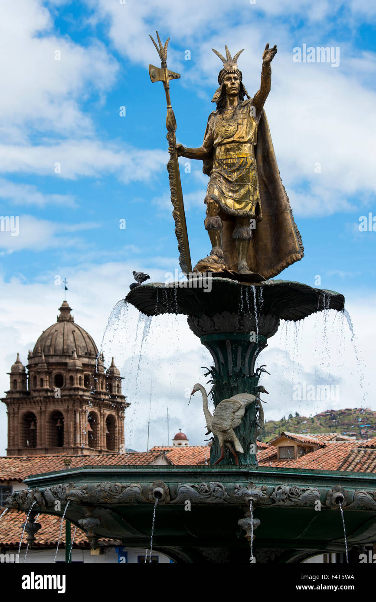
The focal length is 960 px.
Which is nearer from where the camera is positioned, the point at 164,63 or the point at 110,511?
the point at 110,511

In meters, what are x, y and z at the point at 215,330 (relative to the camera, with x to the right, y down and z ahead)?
(0.33, 0.35, 11.57)

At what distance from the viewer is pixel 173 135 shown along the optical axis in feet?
40.8

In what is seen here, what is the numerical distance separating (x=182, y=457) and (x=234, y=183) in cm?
3453

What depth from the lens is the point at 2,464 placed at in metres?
46.7

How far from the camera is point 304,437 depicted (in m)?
48.4

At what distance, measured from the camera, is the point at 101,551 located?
35.5m

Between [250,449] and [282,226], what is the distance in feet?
10.00

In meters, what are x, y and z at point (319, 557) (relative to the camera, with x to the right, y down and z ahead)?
(4.81, 9.41, 35.03)

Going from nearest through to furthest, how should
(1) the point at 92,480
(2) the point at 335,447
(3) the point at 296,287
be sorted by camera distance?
(1) the point at 92,480 < (3) the point at 296,287 < (2) the point at 335,447

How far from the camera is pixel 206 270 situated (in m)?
11.5

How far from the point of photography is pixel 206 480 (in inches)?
361

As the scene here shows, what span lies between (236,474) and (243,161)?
4.60 metres

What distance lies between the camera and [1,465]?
153ft

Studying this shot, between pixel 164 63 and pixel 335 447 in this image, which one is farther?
pixel 335 447

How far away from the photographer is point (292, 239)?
12383mm

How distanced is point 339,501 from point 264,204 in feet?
15.6

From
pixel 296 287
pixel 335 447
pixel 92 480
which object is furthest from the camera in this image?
pixel 335 447

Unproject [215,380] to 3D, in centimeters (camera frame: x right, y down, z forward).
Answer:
(33, 96, 1159)

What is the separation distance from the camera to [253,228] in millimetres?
12469

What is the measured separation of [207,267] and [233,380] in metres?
1.40

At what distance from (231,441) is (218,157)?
375 centimetres

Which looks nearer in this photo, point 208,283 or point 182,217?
point 208,283
